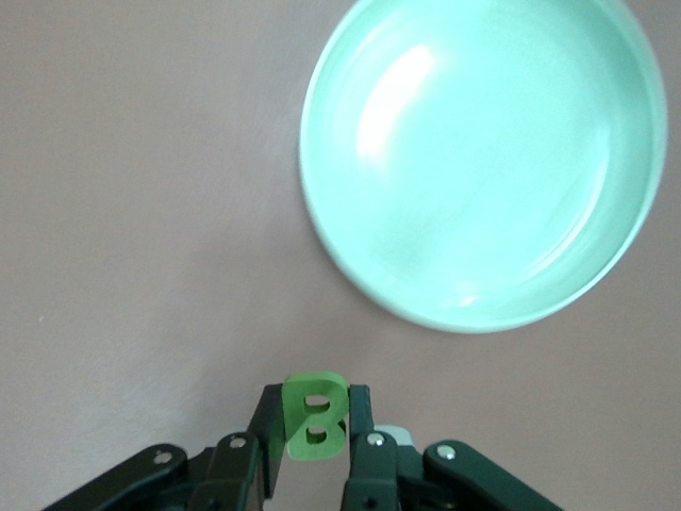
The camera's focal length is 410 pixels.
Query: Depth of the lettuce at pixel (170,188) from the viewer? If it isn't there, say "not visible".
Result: not visible
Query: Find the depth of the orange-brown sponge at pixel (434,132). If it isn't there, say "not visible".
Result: not visible
